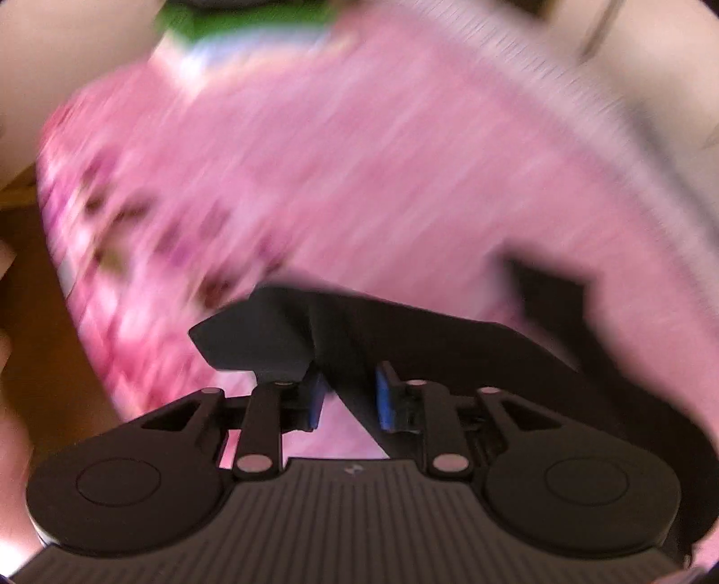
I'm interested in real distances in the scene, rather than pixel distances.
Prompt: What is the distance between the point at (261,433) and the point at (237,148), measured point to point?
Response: Roughly 38.8 cm in a straight line.

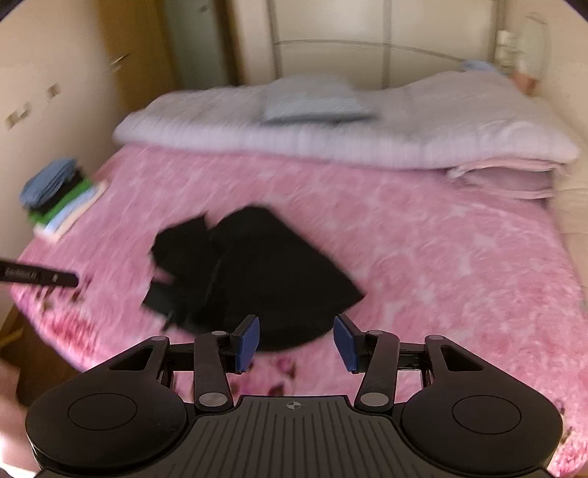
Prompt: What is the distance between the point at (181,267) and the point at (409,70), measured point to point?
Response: Roughly 214.5 cm in a straight line.

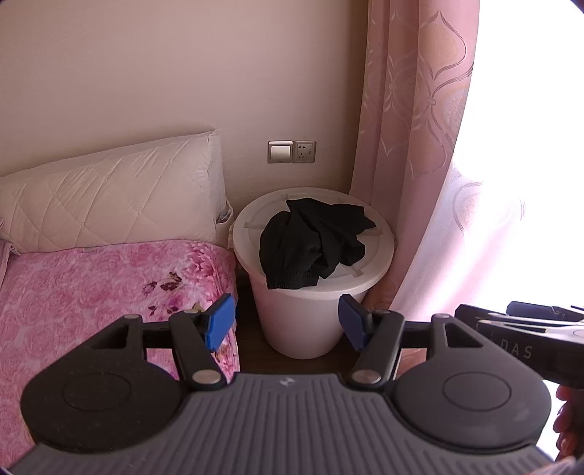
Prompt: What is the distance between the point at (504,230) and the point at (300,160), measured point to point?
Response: Roughly 69.6 cm in a straight line.

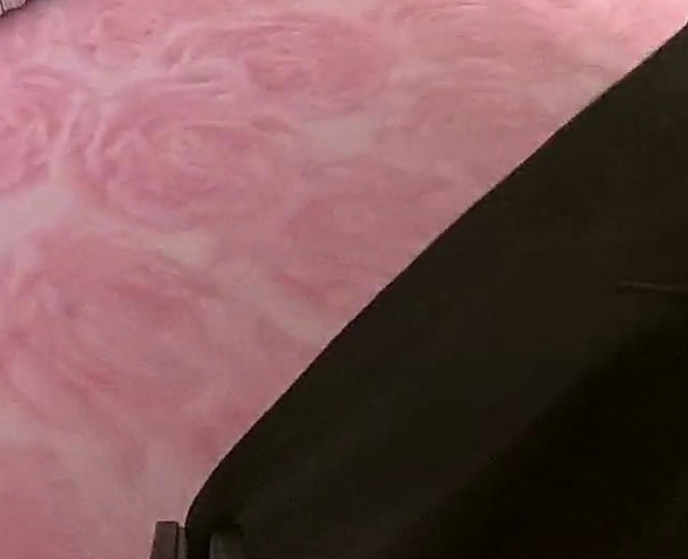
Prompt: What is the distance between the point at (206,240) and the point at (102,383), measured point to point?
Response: Roughly 9.7 cm in a straight line.

